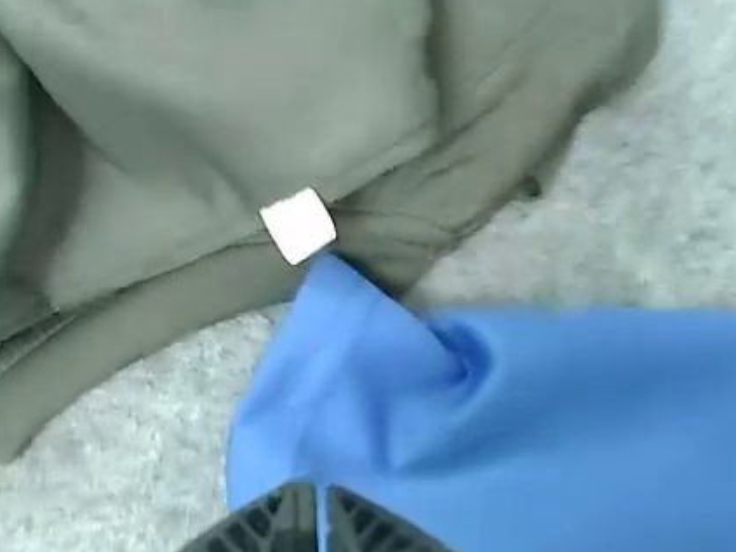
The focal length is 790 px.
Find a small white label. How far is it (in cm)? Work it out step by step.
Position in the image: (298, 227)
Opposite edges: (271, 240), (327, 212)
Span in pixels = √((327 − 271)² + (240 − 212)²) = 63 px
Real span ≈ 1.3 cm
Distance = focal length × real span / span in pixels = 790 × 1.3 / 63 = 16.3 cm
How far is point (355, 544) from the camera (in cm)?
11.3
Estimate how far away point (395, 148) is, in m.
0.162
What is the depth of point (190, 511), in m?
0.193
